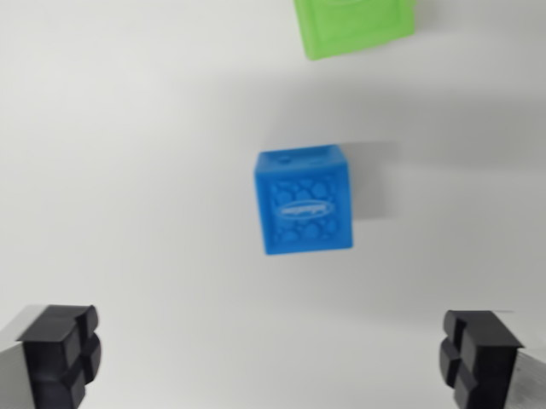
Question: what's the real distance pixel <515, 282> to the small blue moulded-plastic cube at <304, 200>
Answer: 181mm

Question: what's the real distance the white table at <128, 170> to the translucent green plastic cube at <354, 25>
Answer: 174mm

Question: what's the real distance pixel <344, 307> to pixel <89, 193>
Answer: 201mm

